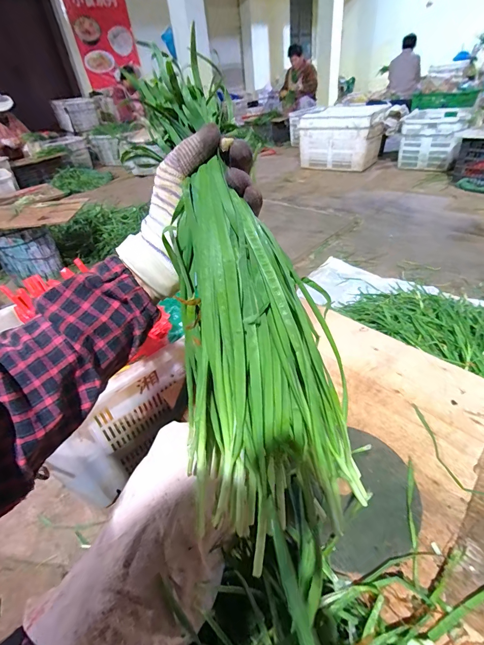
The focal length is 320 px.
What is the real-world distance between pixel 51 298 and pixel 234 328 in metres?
0.158

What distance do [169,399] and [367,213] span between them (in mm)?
1593

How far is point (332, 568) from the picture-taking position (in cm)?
41.3

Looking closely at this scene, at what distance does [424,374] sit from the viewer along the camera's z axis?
24.95 inches

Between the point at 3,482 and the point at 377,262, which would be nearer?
the point at 3,482

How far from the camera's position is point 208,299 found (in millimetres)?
275

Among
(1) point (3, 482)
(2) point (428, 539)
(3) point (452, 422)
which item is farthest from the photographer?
(3) point (452, 422)

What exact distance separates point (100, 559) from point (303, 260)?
1.350 meters

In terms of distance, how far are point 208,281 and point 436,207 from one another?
6.192ft

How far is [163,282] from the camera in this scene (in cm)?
30.3

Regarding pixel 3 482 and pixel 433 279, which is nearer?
pixel 3 482

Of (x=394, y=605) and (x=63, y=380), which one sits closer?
(x=63, y=380)

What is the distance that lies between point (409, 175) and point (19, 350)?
245.4 cm

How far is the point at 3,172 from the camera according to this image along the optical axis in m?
1.977

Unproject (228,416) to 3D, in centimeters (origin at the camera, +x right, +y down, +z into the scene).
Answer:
(-1.1, 7.9, 27.2)

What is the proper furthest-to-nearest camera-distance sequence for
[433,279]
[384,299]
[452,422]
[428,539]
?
[433,279]
[384,299]
[452,422]
[428,539]

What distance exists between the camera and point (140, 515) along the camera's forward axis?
37.2 centimetres

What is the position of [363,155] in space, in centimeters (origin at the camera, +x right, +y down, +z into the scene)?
(85.3, -117.8, 226.6)

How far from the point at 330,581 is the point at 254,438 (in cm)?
27.9

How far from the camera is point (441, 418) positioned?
559mm

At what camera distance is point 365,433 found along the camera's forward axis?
0.552 m

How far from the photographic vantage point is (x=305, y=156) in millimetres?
2410

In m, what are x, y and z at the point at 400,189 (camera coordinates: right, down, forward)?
(0.976, -0.820, 1.981)
